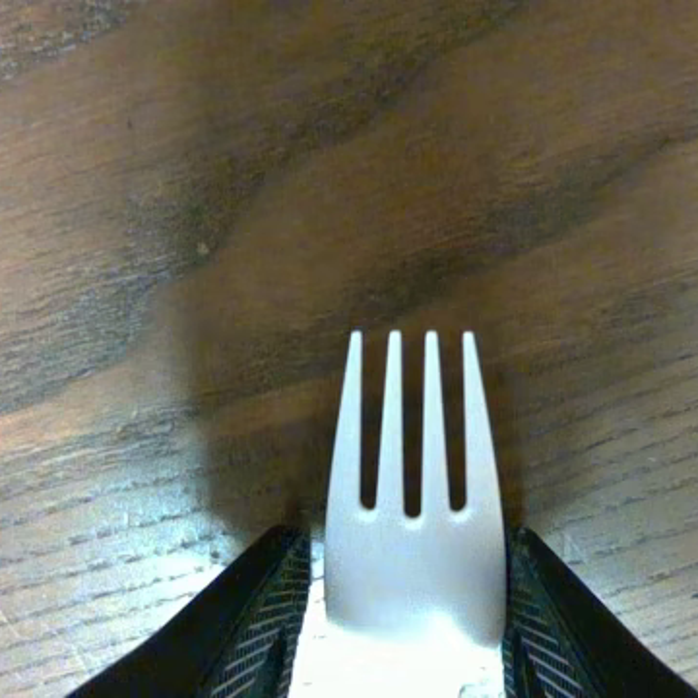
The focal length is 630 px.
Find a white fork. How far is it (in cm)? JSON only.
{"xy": [415, 580], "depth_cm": 9.0}
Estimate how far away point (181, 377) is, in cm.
9.1
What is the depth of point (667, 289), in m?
0.086
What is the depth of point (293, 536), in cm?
9.5
